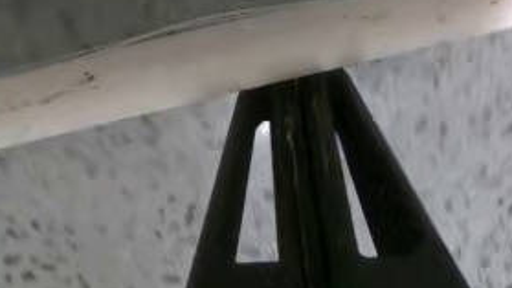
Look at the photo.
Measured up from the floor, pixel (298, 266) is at 7.4 centimetres.
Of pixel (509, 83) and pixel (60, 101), pixel (60, 101) is higher.
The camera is 13.3 centimetres above the floor.
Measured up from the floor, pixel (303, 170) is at 5.8 centimetres.
